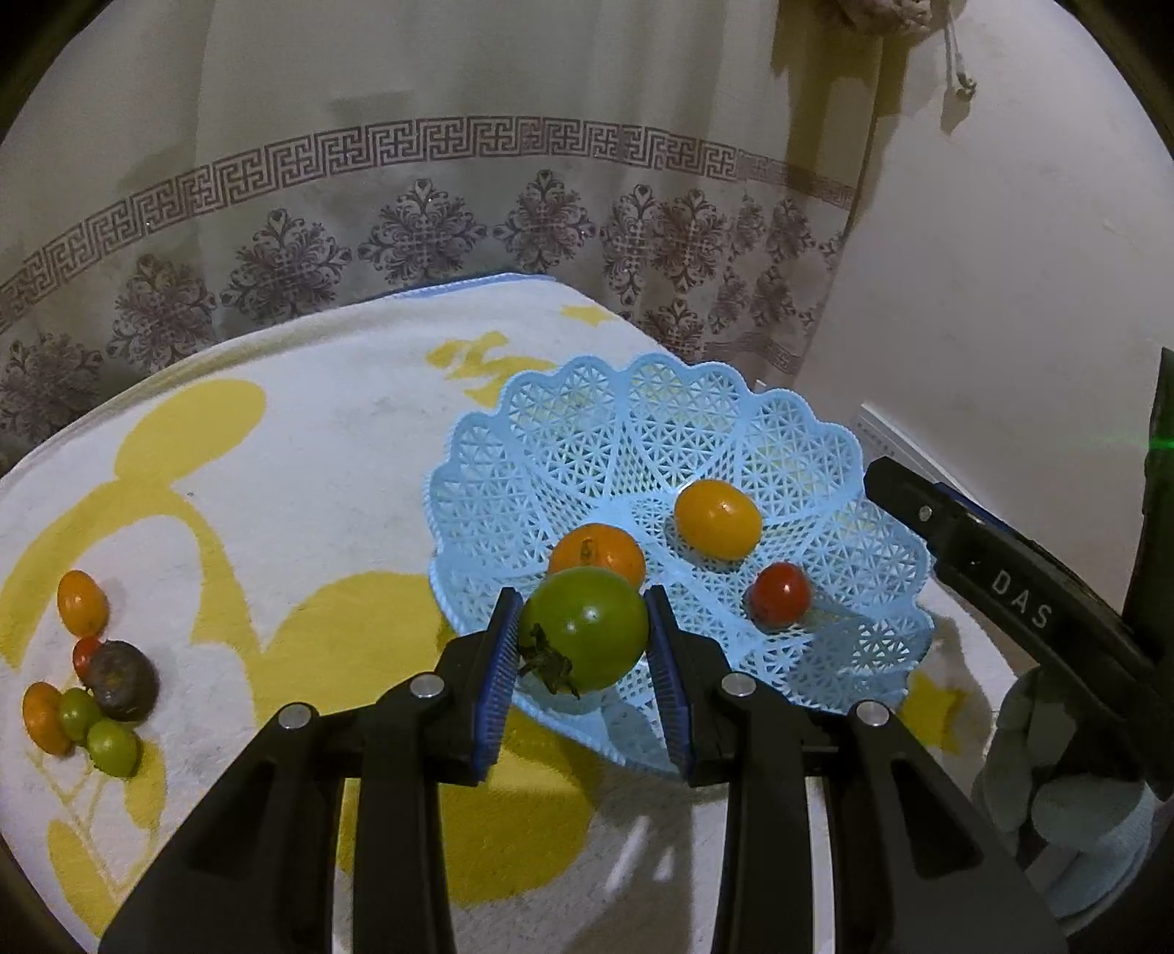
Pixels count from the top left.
> From the camera's view, which way should the big orange near x=596, y=544 not be slid if it is meant to get closer to the small red tomato near x=780, y=591 sideways: left or right?
A) right
B) left
B)
> Project the centers of the small red tomato near x=780, y=591 and the big orange near x=596, y=544 onto the image's horizontal axis. Which end of the resulting interval, left or right, comes from the small red tomato near x=780, y=591?
A) right
B) left
A)
> Which of the smooth orange near x=719, y=521 or the green tomato near x=585, y=621 could a straight wire from the camera reach using the shorter length?
A) the green tomato
B) the smooth orange
A)
> Suppose a depth sensor read the small red tomato near x=780, y=591 as exactly as far away as the green tomato near x=585, y=621, and the reading for the green tomato near x=585, y=621 was accurate. Was the reading for the small red tomato near x=780, y=591 too low or too high?
A) too high
B) too low
B)
